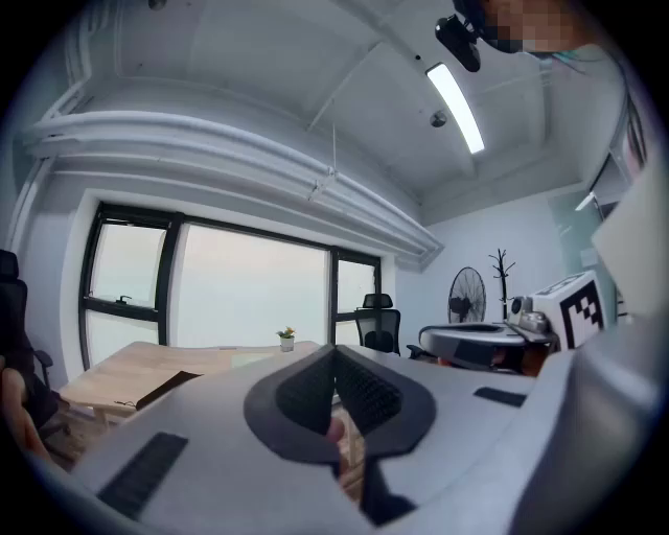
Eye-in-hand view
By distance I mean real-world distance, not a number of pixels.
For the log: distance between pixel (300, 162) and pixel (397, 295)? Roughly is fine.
Approximately 2.1 meters.
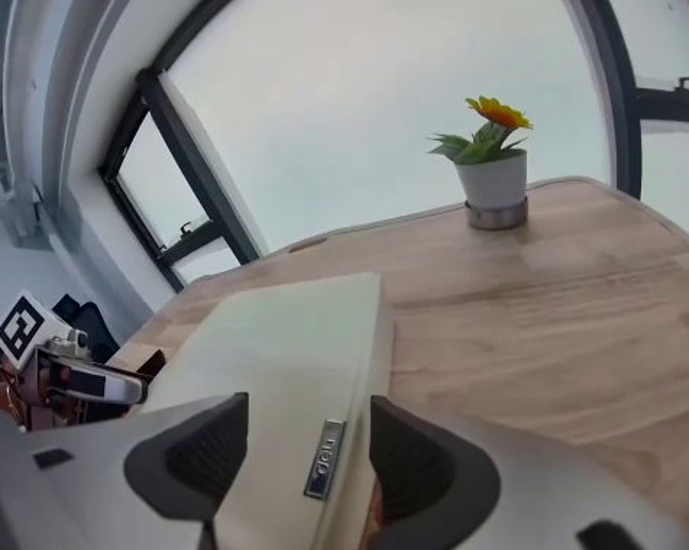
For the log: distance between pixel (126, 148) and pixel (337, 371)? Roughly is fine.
Approximately 1.7 meters.
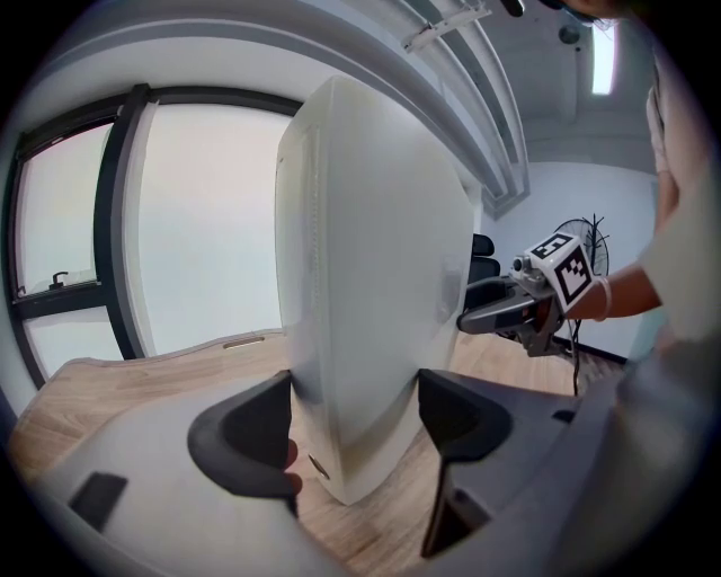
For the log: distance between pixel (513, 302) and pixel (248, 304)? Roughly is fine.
Approximately 0.9 meters.
